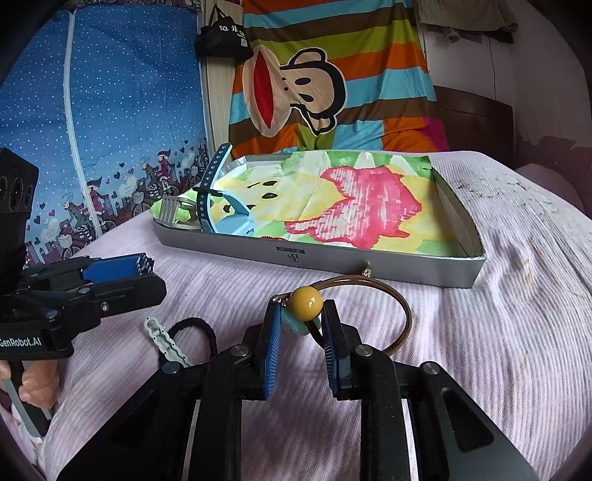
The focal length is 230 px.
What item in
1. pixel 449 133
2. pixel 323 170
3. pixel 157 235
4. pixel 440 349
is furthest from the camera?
pixel 449 133

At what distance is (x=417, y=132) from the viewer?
3.321 feet

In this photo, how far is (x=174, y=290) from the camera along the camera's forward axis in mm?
182

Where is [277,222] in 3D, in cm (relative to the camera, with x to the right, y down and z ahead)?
(-2.3, -3.2, 26.0)

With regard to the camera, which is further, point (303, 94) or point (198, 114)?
point (303, 94)

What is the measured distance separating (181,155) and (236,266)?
3.295 ft

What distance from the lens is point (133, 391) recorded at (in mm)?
101

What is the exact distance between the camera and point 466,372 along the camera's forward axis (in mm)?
88

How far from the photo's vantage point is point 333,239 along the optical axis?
22.4 cm

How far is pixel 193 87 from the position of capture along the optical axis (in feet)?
2.885

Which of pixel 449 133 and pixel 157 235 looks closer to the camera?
pixel 157 235

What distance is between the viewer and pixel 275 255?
19.1cm

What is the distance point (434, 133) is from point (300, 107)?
0.812m

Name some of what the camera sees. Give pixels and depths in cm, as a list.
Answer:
- brown hair elastic (403, 315): 13.6 cm
- yellow bead (305, 302): 10.9 cm

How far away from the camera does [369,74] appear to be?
3.431 feet

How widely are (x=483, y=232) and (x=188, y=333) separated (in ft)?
0.995

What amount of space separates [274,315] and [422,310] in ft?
0.340

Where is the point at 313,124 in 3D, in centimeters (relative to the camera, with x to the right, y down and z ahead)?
(9.3, -74.7, 120.3)
